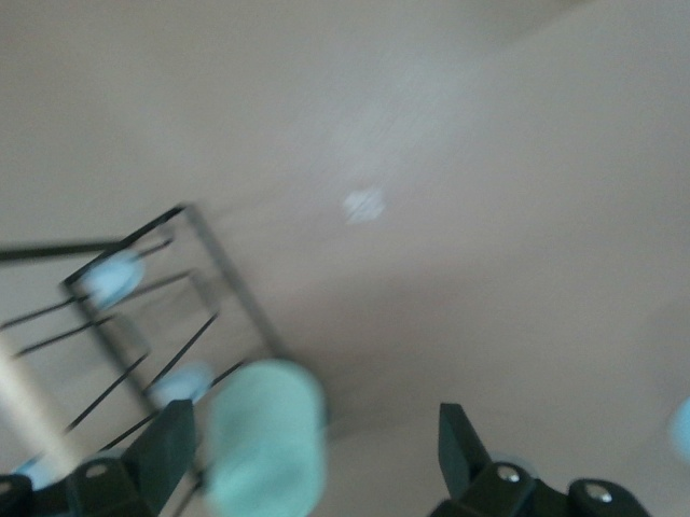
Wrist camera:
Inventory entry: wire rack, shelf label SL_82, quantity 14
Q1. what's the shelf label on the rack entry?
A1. SL_82

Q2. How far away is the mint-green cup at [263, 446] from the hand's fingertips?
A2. 142 mm.

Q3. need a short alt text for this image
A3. Blurry wrist-camera view of a black wire rack and a mint-green rounded object on a plain pale surface.

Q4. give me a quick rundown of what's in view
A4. A black wire rack sits on the left over a plain greyish surface, with a mint-green rounded object beside it and a few pale blue shapes around the rack. Two dark gripper fingers with screws come in from the bottom edge. A small whitish patch is visible on the surface near the middle, and a bit of something light blue shows at the right edge.

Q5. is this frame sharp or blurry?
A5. It's blurry and a bit dim, with most of the scene out of focus.

